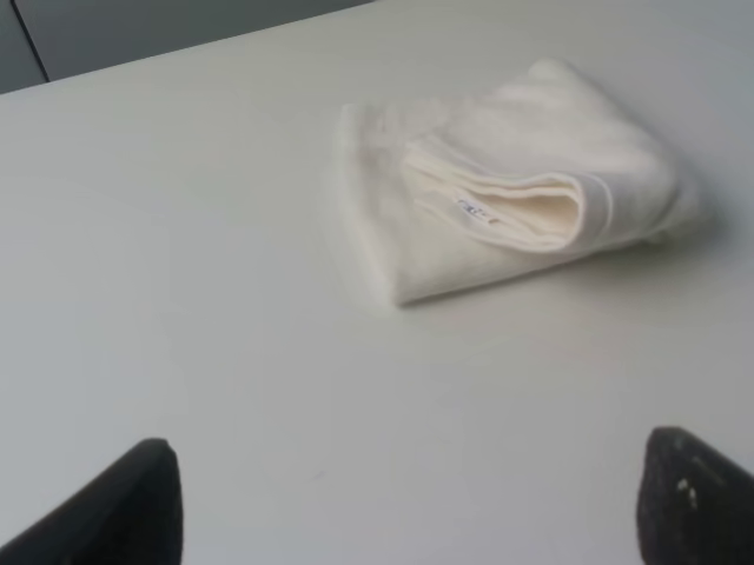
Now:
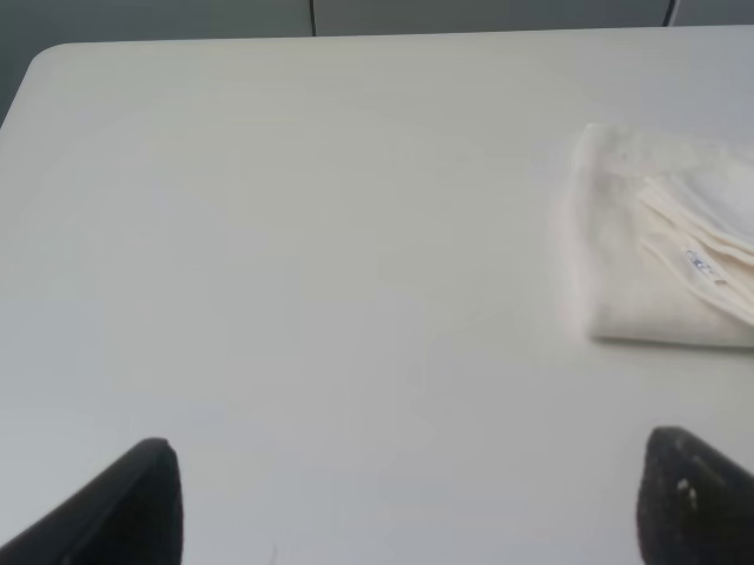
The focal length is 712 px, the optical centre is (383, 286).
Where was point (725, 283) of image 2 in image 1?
[497, 220]
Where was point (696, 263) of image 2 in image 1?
[469, 209]
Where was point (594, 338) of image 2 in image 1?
[401, 305]
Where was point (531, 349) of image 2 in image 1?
[347, 333]
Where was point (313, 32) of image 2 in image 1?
[46, 78]
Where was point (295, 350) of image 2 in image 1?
[107, 413]
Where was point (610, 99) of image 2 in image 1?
[357, 77]
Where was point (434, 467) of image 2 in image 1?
[283, 480]
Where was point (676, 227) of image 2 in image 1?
[444, 182]
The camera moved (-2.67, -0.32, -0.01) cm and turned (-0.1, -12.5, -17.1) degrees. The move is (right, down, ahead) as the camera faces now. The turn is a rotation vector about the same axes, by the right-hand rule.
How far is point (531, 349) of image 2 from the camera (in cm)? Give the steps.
In image 1: (347, 333)
Lens distortion: small
Corrected for the turn = (347, 333) rotated by (0.1, 12.5, 17.1) degrees = (489, 343)
Shift in x = 489 − 531 = -42 px
Pixels from centre = 489 − 383 = 106 px
Depth = (focal length × move right − pixels from centre × move ahead) ÷ shift = (712 × (-2.67) − 106 × (-0.01)) ÷ (-42) = (-1901.04 − (-1.06)) ÷ (-42) = -1899.98 ÷ (-42) = 45.2 cm
